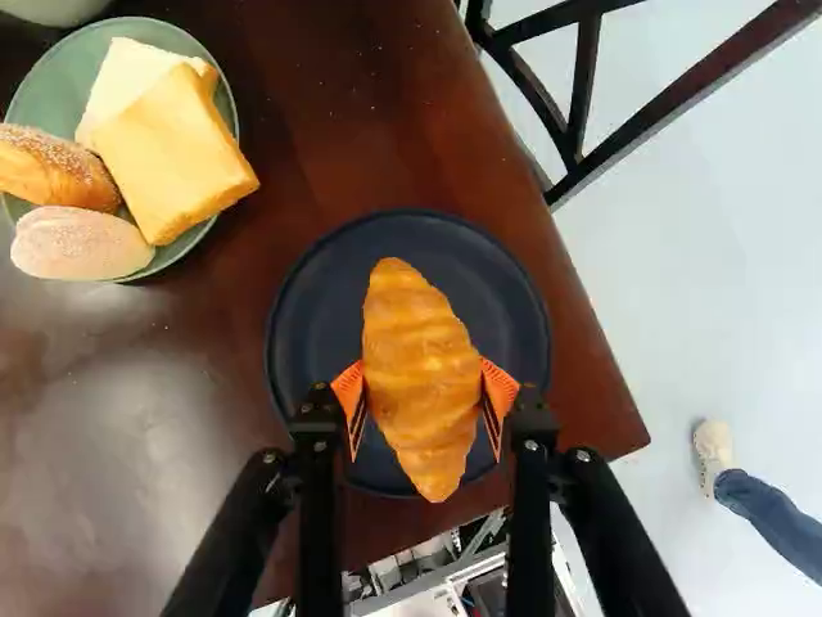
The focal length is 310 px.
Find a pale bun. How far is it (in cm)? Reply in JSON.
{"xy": [78, 246], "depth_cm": 24.7}
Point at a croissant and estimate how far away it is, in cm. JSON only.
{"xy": [423, 373], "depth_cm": 15.4}
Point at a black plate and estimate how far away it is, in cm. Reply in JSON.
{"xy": [321, 309], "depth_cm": 28.9}
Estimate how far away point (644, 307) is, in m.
1.01
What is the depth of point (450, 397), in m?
0.15
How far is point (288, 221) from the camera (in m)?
0.29
